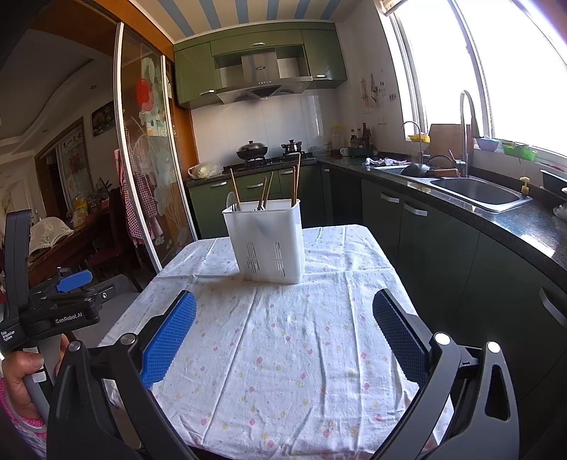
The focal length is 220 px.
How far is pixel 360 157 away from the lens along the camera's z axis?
175.2 centimetres

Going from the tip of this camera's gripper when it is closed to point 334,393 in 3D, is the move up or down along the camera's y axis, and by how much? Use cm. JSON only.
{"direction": "down", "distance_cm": 15.5}

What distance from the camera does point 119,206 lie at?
1426 millimetres

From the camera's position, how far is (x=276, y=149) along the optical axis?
94.01 inches

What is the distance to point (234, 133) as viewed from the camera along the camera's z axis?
227.9 centimetres

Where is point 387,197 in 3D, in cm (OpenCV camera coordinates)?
(45.3, -15.3, 84.8)

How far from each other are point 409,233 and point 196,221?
75.84 inches

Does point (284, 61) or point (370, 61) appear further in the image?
point (284, 61)

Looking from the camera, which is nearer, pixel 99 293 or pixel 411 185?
pixel 99 293

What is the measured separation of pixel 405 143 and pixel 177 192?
6.365ft

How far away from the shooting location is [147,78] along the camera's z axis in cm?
113.8

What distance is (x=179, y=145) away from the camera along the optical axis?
1.903 meters

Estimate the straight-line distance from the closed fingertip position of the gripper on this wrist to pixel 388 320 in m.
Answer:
0.064

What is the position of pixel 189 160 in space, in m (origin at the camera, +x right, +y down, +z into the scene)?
(-0.994, -0.790, 2.125)

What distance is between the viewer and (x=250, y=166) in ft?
6.868

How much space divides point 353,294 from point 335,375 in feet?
0.555

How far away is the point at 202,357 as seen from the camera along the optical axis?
0.281 meters

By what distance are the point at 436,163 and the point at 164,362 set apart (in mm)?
1368

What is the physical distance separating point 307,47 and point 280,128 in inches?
40.19

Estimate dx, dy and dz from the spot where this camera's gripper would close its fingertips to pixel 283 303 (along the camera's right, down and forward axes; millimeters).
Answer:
(2, 89, 253)

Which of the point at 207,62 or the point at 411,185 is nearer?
the point at 411,185

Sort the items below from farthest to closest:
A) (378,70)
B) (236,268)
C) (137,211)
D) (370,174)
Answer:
(378,70)
(137,211)
(370,174)
(236,268)

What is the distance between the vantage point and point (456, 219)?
0.471 m

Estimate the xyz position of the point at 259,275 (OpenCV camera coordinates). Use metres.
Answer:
(-0.047, 0.087, 0.449)

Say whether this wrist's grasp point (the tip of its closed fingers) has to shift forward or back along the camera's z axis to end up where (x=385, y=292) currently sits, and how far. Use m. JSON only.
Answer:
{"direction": "back", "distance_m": 0.030}

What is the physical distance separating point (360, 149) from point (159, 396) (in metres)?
2.136

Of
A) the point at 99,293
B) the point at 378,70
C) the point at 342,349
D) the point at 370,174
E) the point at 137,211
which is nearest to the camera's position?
the point at 99,293
